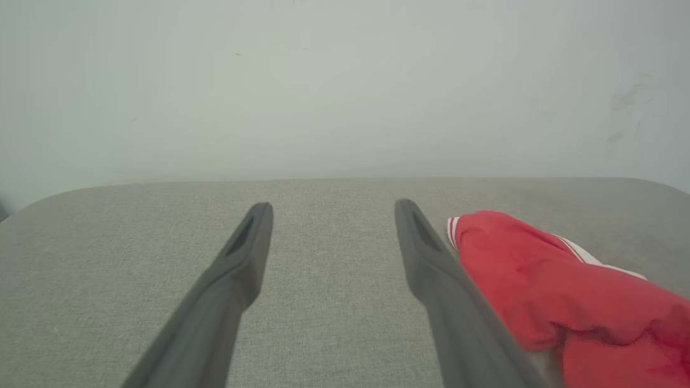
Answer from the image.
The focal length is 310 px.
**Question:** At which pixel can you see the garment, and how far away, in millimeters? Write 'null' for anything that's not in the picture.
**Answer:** (584, 305), 198 mm

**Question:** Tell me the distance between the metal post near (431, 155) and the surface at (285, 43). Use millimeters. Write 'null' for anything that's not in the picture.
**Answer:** null

